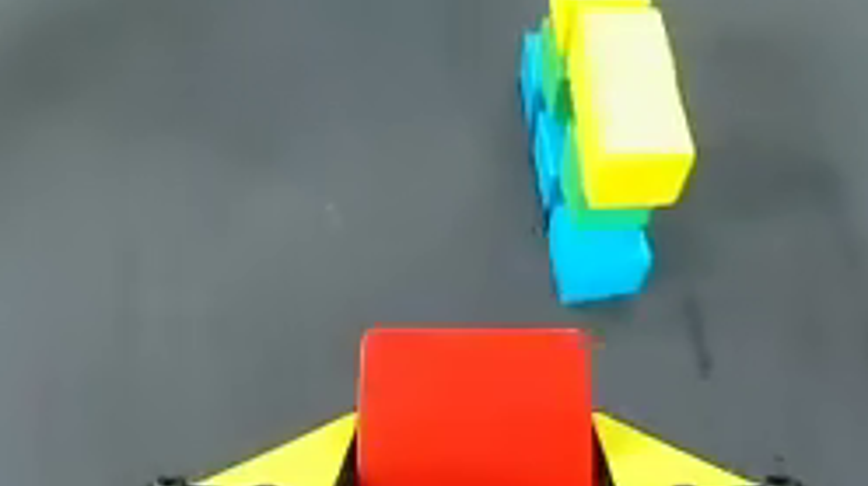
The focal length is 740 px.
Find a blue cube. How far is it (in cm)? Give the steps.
Location: (600, 267)
Opposite edges: (551, 253), (649, 253)
Apparent size = 649 − 551 = 98 px
Actual size ≈ 3.6 cm
Distance = focal length × actual size / apparent size = 740 × 3.6 / 98 = 27.2 cm
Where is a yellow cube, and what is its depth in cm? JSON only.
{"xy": [631, 127], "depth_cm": 22.3}
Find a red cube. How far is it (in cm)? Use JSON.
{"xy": [474, 428], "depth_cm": 8.8}
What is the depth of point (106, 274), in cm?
28.3
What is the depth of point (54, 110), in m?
0.328
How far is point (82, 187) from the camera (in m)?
0.305
